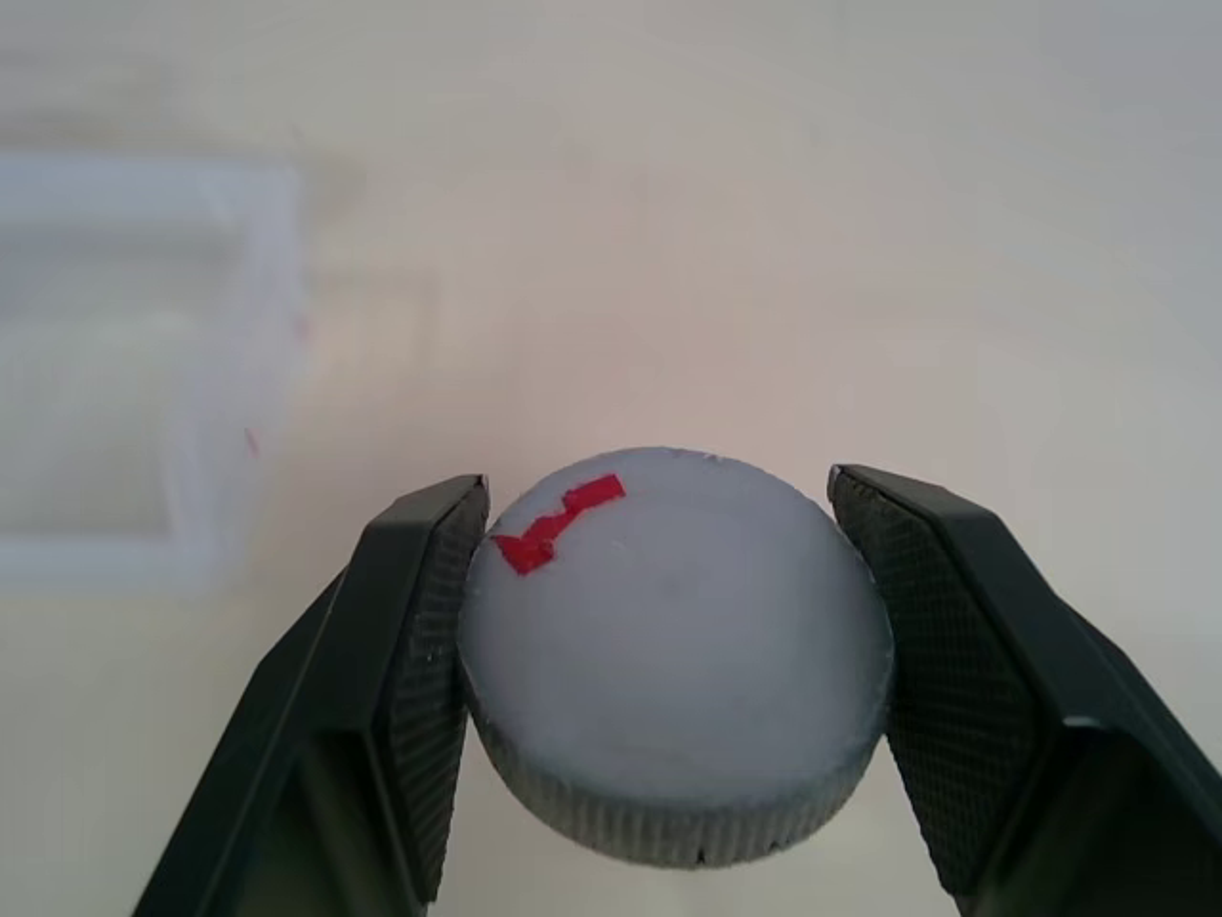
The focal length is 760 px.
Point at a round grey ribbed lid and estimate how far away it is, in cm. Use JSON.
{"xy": [676, 650], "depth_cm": 7.5}
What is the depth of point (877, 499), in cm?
8.7
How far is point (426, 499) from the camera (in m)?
0.09
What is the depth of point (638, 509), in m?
0.09
